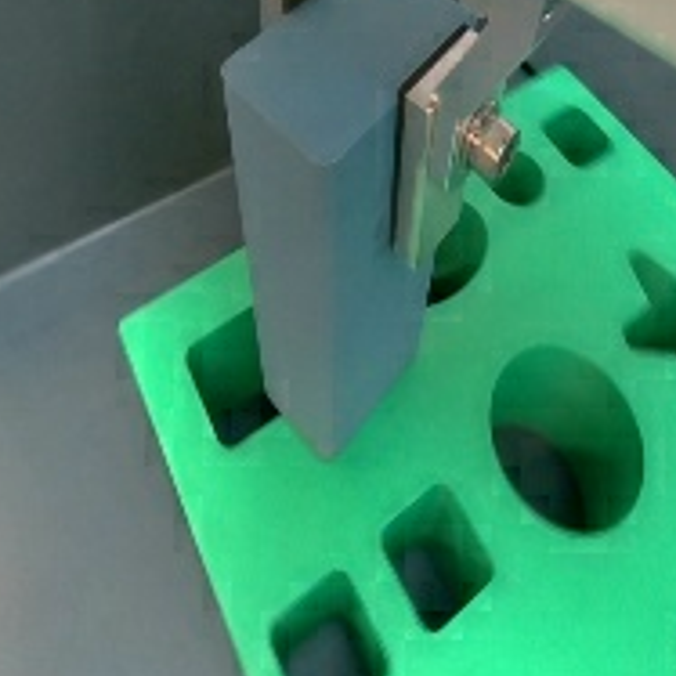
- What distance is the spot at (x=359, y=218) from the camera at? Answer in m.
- approximately 0.119 m
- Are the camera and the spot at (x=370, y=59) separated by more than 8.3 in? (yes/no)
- no
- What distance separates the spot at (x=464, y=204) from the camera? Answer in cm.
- approximately 23.9 cm
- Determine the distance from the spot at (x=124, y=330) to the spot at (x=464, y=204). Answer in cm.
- approximately 14.2 cm
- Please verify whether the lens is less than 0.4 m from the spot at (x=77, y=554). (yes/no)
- yes
